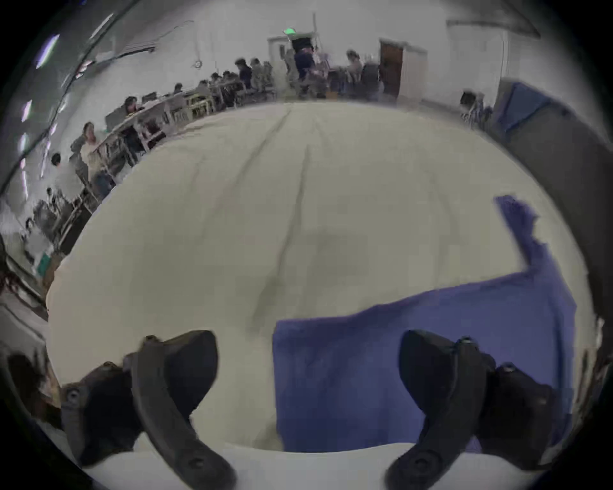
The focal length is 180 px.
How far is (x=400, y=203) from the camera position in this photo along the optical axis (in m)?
0.249

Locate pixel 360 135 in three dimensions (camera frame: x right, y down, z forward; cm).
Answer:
(14.4, -29.4, 41.6)

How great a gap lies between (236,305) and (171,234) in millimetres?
183

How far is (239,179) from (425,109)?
5630 millimetres

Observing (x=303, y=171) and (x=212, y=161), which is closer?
(x=303, y=171)

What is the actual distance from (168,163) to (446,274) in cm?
73.8

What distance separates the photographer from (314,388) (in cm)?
12.4

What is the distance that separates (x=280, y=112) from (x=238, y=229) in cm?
65.2

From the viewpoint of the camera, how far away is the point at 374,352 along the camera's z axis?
0.449 feet

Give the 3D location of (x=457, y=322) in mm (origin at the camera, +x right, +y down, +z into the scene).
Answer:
(162, 83, 139)

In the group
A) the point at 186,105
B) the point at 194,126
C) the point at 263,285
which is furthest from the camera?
the point at 186,105

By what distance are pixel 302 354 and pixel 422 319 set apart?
12.2cm

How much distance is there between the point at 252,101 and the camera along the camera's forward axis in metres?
3.323

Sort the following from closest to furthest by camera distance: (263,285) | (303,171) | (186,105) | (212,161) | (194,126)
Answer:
(263,285), (303,171), (212,161), (194,126), (186,105)

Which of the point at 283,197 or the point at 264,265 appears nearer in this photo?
the point at 264,265

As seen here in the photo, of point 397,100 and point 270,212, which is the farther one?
point 397,100

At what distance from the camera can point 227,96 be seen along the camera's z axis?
3.164 metres

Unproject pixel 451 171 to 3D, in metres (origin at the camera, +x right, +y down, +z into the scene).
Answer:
(0.339, -0.173, 0.313)

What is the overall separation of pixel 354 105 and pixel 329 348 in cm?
98.6

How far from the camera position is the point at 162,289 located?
0.189 m

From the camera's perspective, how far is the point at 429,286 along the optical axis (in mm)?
170

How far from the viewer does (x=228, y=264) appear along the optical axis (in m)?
0.205

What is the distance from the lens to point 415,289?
0.170m
